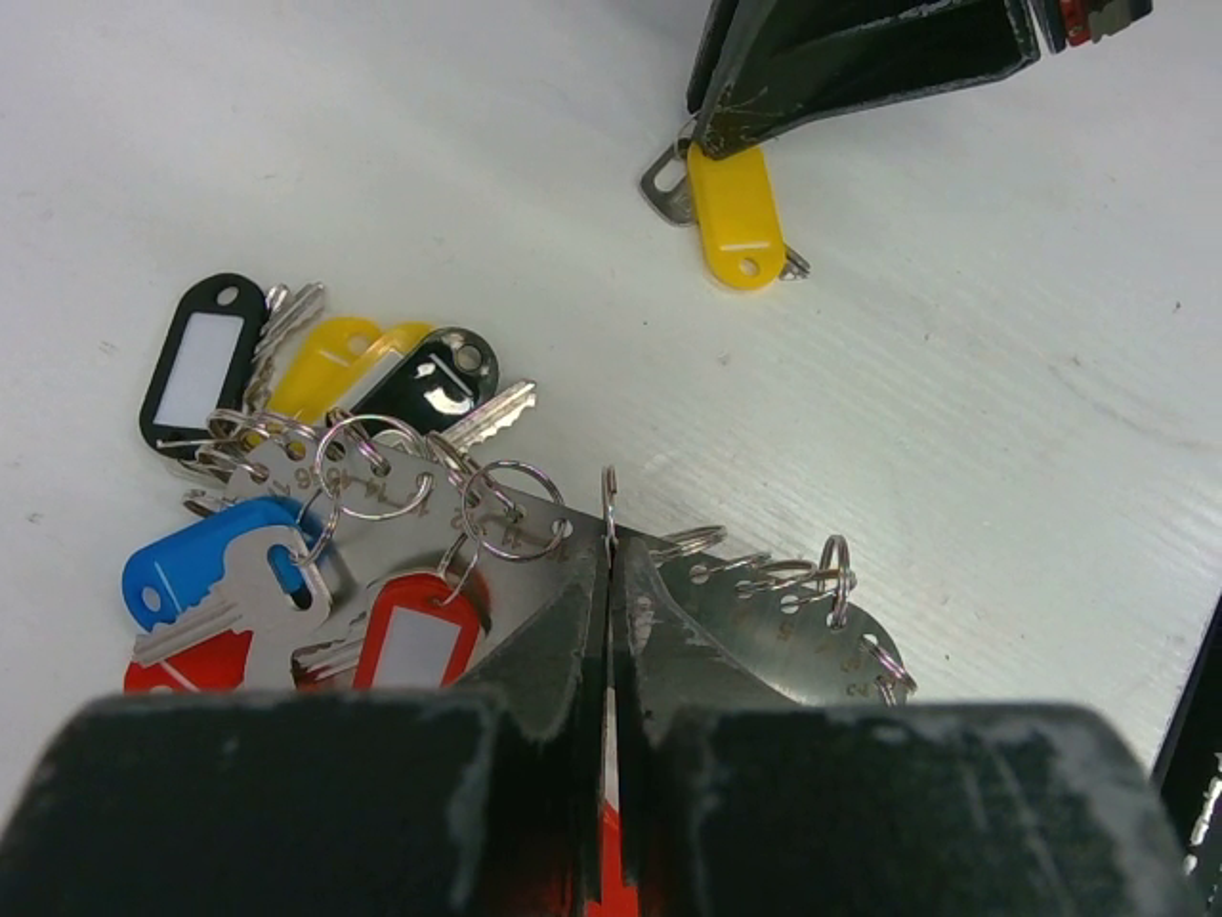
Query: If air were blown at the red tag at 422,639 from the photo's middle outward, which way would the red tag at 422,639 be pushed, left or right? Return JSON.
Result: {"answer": "left"}
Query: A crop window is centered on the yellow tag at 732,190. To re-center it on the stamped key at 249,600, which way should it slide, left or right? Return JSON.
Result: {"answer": "left"}
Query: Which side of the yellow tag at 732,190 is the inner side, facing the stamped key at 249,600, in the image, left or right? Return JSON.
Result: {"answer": "left"}
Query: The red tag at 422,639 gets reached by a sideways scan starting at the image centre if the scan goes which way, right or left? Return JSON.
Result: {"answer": "left"}
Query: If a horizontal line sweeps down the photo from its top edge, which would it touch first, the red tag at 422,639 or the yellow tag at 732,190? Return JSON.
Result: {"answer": "the yellow tag"}
